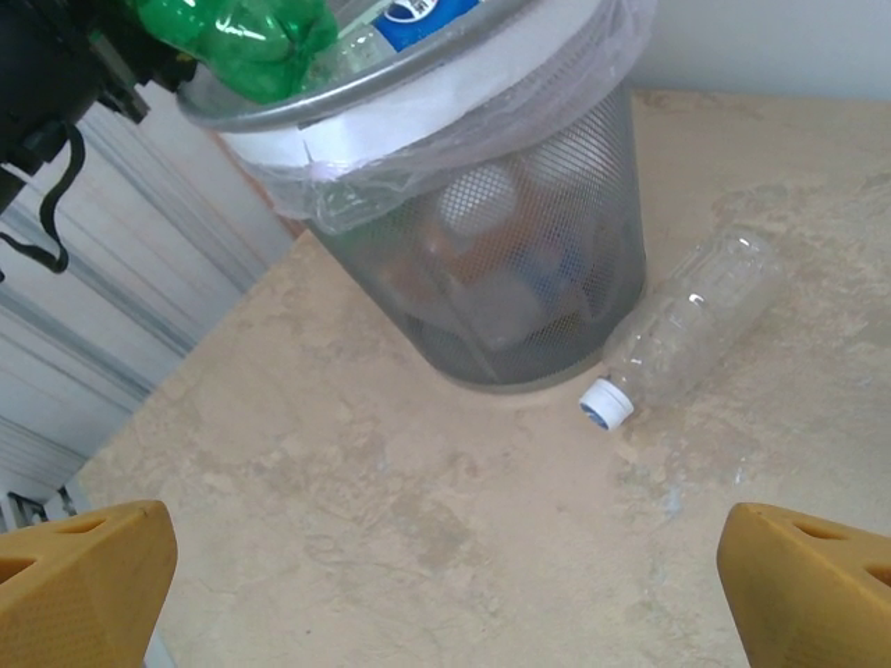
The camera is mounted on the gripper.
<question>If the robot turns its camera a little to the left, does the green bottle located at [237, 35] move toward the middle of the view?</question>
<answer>Yes</answer>
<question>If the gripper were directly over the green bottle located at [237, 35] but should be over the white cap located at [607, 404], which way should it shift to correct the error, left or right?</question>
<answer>Right</answer>
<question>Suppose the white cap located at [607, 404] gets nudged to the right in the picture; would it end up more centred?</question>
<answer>No</answer>
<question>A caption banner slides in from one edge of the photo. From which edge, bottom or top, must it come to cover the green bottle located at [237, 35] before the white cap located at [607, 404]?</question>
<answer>Top</answer>
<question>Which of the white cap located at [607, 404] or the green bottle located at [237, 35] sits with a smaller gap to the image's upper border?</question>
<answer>The green bottle</answer>
